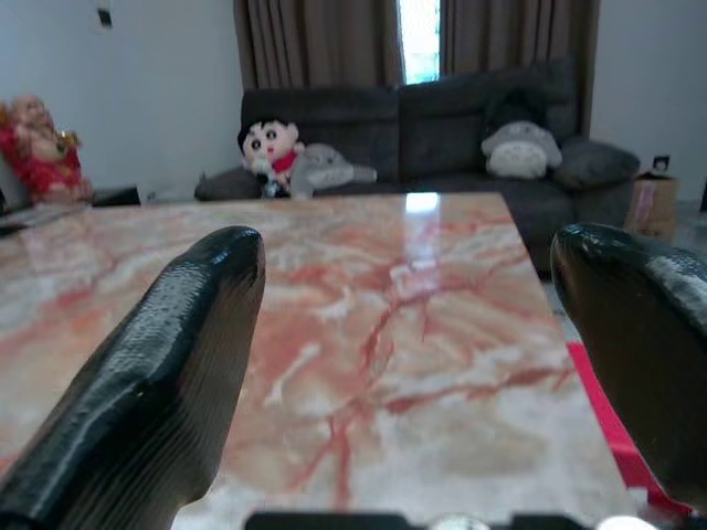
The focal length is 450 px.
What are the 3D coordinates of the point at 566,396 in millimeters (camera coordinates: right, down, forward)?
(140, 89, 291)

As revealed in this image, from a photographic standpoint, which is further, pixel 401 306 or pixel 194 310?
pixel 401 306

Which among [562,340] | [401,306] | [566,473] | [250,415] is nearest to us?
[566,473]

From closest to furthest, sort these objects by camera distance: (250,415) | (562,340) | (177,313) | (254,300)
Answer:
(177,313), (254,300), (250,415), (562,340)

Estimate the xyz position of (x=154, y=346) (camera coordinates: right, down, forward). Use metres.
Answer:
(-0.026, 0.011, 0.058)

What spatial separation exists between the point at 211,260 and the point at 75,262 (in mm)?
664

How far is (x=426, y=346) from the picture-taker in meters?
0.357

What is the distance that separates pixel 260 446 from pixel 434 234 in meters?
0.397

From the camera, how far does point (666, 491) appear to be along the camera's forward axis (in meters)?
0.073

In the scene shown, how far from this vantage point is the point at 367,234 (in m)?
0.627

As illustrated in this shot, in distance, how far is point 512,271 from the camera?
474 mm

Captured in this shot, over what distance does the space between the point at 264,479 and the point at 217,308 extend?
21.7 cm

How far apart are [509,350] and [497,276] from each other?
0.133m

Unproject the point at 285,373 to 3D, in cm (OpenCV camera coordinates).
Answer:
(-5.1, 8.5, 33.8)

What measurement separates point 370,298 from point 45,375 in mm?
285

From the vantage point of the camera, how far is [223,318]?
7.2cm

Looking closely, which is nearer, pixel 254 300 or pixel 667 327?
pixel 667 327

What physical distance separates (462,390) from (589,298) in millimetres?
235

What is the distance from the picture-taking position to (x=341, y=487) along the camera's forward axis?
0.241m

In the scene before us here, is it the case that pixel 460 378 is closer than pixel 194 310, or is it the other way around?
pixel 194 310

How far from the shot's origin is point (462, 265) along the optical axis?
496 millimetres

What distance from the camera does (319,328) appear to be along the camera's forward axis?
1.297 feet

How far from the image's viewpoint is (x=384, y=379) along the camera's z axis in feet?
1.061
